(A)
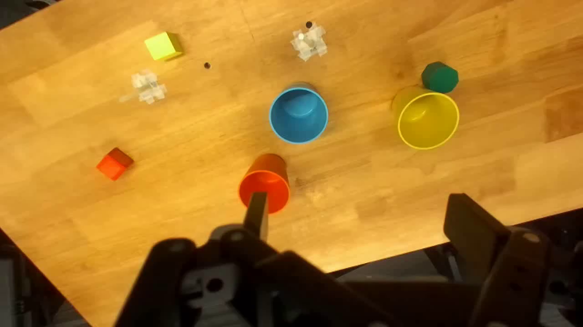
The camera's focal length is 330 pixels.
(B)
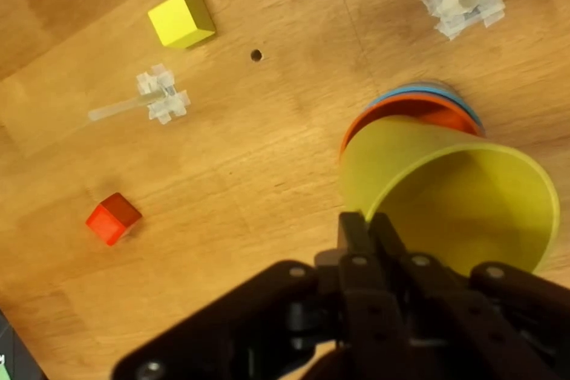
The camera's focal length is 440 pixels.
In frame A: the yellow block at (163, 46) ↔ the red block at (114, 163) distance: 214 millimetres
